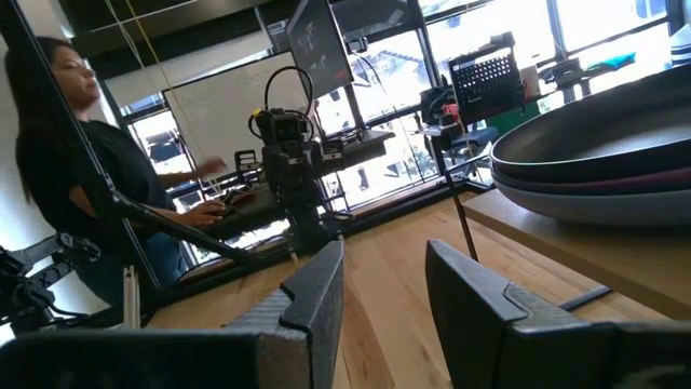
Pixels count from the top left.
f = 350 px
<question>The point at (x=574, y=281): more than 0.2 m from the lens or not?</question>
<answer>yes</answer>
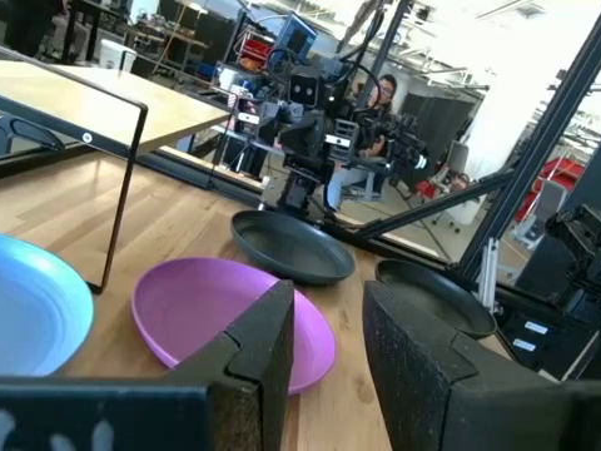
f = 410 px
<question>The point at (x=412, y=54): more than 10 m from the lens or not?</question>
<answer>no</answer>
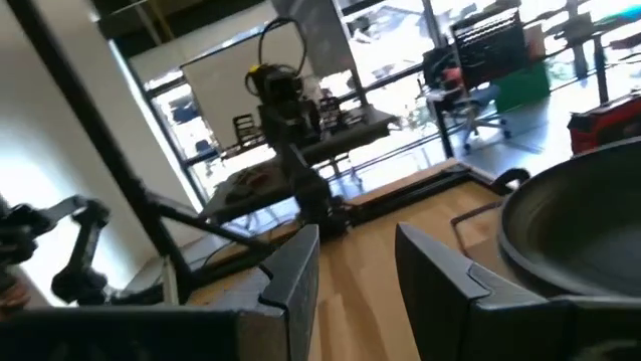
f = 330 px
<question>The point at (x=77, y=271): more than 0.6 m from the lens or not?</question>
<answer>yes</answer>
